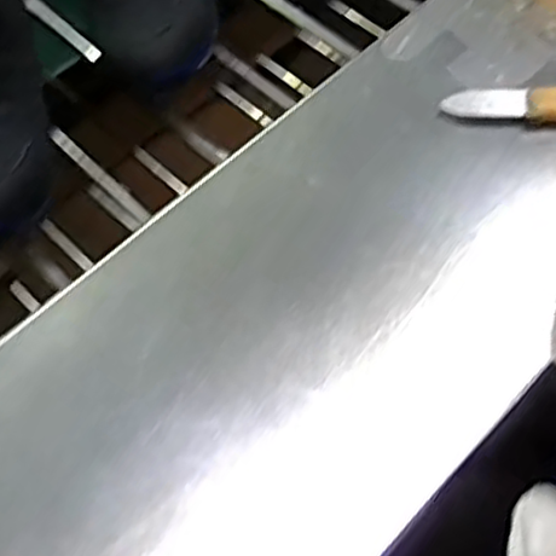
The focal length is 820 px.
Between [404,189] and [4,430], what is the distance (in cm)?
27.2

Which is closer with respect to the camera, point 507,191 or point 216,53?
point 507,191

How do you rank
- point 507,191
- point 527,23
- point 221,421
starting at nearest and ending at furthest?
point 221,421 < point 507,191 < point 527,23

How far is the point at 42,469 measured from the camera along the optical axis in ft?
1.452

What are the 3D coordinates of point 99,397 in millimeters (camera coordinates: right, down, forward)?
(-99, 65, 458)

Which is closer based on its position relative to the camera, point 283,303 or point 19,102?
point 283,303

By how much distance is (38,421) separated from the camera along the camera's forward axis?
0.452 metres

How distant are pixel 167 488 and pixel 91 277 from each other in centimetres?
13.1

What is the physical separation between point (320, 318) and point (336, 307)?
0.44 inches

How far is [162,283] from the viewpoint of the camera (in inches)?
18.93

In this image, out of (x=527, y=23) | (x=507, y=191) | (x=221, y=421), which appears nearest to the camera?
(x=221, y=421)

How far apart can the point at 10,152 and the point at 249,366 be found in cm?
21.5

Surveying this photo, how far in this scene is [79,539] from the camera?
424mm

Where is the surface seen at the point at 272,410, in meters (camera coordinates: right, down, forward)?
(-0.003, 0.071, 0.449)

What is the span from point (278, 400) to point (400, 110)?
21.2cm

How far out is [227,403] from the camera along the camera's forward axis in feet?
1.482

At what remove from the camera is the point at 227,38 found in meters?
1.044

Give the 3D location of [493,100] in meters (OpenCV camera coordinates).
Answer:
(0.141, -0.116, 0.528)

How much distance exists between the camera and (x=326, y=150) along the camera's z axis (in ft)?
1.695

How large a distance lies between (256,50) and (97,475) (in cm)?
73.9

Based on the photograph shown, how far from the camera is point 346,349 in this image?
1.505 ft

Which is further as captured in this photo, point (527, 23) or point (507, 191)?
point (527, 23)

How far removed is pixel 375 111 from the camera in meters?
0.532
